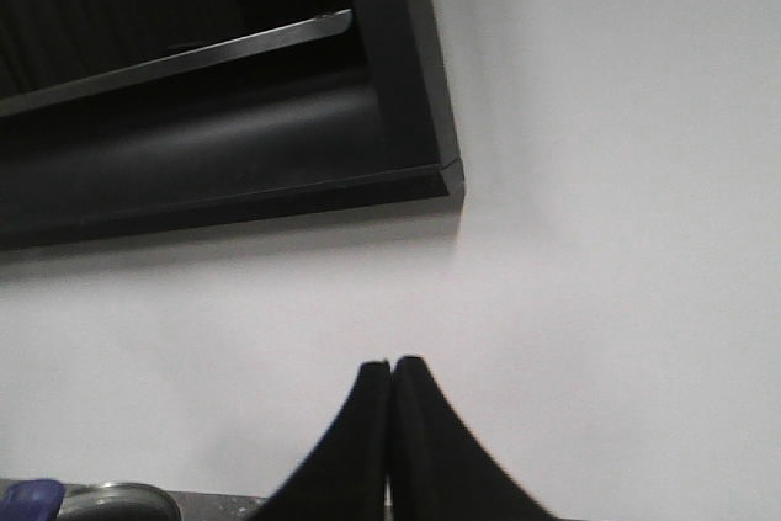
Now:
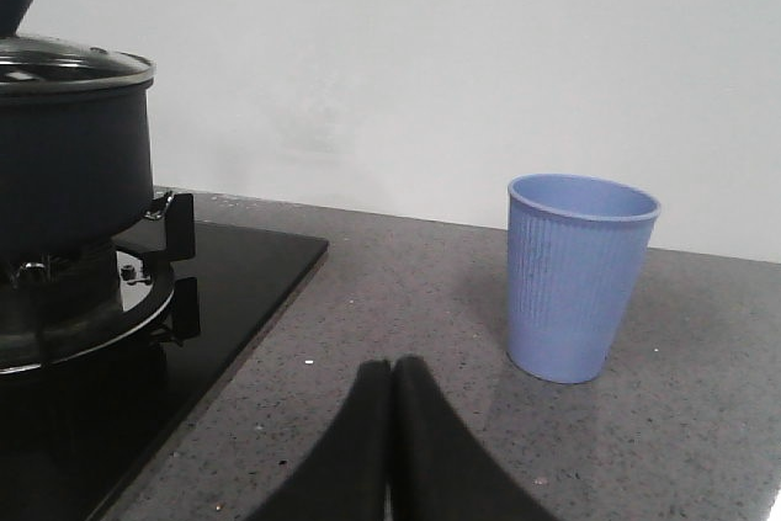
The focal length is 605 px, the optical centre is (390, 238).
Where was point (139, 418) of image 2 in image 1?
out of view
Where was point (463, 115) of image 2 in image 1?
[530, 406]
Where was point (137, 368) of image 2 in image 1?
out of view
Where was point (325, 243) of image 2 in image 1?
out of view
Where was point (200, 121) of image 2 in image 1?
[272, 438]
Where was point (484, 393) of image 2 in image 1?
out of view
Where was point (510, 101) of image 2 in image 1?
[578, 388]
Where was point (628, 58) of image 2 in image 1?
[701, 332]
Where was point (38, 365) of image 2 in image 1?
out of view
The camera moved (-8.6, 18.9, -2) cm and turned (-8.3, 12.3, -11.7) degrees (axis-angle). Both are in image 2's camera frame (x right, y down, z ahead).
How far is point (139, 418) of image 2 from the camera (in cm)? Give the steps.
In image 1: out of view, so can't triangulate
Depth by eye ~ 29.2 cm
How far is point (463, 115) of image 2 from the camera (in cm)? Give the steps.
In image 1: (530, 406)
Lens distortion: small
Corrected for the turn = (530, 406) rotated by (8.3, -12.3, 11.7) degrees = (370, 323)
Shift in y = 323 - 115 = 208 px
Pixels from centre = 323 - 238 = 85 px
Depth = (focal length * move down - pixels from centre * move ahead) / shift = (605 * 18.9 - 85 * (-2)) / 208 = (11434.5 - (-170)) / 208 = 11604.5 / 208 = 55.8 cm
